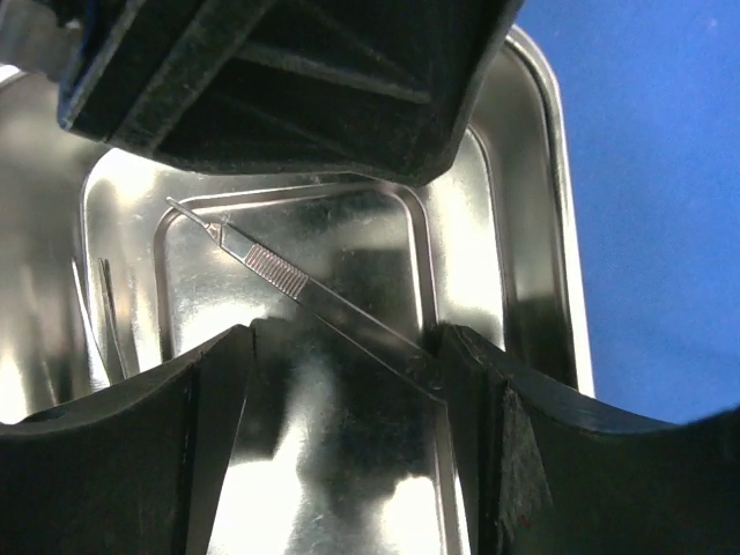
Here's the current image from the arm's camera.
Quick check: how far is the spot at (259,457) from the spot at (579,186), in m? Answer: 0.143 m
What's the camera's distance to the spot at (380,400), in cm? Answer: 15.3 cm
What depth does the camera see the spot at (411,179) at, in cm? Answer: 10.8 cm
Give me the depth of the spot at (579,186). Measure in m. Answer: 0.155 m
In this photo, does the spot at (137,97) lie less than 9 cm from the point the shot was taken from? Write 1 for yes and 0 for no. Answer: 1
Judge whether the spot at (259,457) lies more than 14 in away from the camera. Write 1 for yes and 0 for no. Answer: 0
